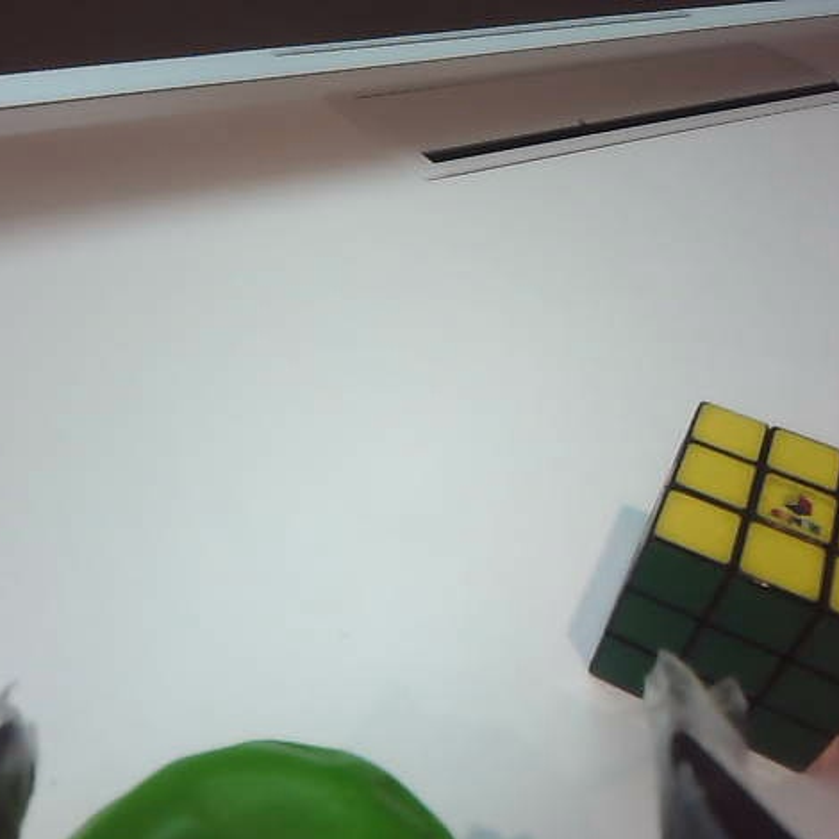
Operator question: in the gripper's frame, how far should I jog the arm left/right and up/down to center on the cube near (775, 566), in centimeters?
8.7 cm to the right and 3.3 cm down
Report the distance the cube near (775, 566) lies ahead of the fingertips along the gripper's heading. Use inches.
approx. 3.0 in
